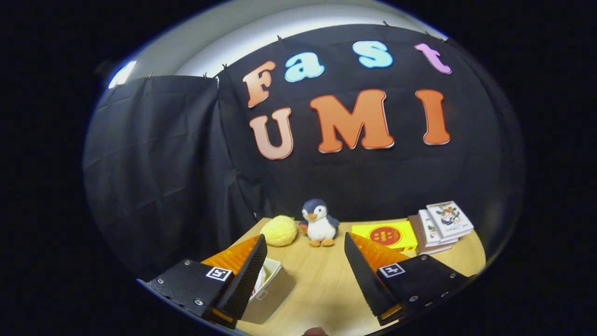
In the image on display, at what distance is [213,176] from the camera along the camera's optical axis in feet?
3.28

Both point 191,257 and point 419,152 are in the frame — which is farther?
point 191,257

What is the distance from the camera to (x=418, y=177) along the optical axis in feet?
1.94

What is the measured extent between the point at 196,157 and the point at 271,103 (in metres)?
0.67

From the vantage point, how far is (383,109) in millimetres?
583

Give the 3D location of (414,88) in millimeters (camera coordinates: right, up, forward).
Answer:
(531, 471, 469)

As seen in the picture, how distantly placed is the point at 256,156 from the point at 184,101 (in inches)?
32.27

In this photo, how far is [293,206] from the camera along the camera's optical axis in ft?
3.37

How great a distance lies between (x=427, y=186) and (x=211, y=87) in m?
1.76

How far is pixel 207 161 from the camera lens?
0.97 m

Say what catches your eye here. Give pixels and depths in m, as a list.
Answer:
- yellow flat box (387,235): 0.487 m
- pale storage box (270,284): 0.266 m
- plush penguin (319,221): 0.598 m
- yellow fluffy ball (280,231): 0.602 m
- wooden table (322,284): 0.363 m

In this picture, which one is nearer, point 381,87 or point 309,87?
point 381,87

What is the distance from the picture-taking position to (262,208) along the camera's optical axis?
1.17 metres

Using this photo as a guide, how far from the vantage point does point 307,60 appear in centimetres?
64.5

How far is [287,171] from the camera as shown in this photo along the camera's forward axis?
952 millimetres

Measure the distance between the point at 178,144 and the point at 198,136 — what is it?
0.574ft

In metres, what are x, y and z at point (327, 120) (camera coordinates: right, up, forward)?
(0.122, 0.311, 0.726)

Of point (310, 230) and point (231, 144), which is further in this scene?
point (231, 144)
